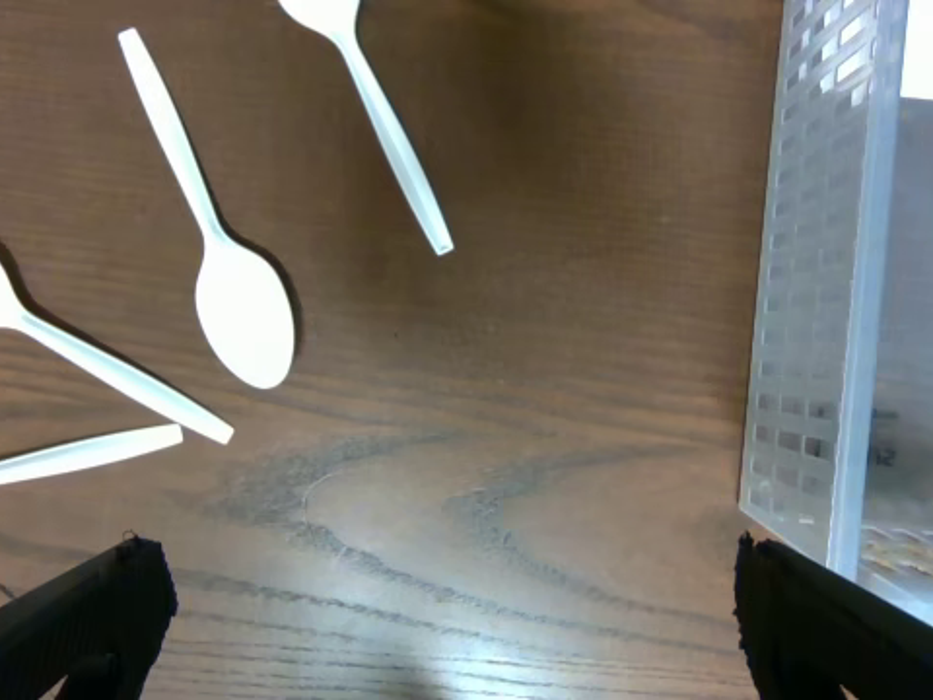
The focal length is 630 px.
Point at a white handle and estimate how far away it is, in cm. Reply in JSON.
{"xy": [115, 372], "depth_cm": 27.3}
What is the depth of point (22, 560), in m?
0.273
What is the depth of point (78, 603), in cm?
7.3
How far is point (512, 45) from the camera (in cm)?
27.9
